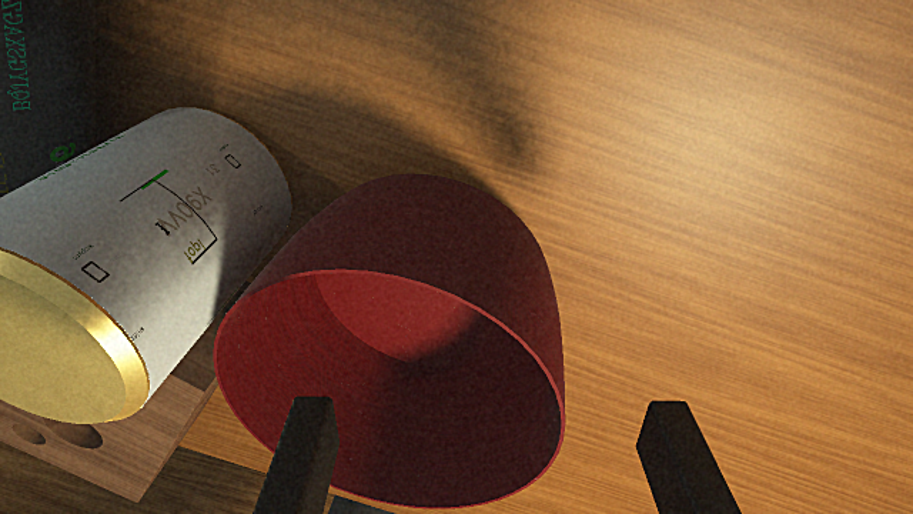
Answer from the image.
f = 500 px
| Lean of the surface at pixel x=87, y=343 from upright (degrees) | 89 |
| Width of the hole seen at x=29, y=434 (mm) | 18 |
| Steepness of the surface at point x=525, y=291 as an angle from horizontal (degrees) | 88 |
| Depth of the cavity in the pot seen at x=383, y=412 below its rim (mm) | 76 |
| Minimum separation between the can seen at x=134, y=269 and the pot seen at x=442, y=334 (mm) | 6 |
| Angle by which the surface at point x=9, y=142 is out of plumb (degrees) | 37 |
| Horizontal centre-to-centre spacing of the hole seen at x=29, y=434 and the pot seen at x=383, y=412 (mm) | 222 |
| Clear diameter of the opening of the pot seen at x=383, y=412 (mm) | 129 |
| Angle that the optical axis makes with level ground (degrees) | 53 |
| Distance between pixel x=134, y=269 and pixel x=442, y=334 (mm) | 152 |
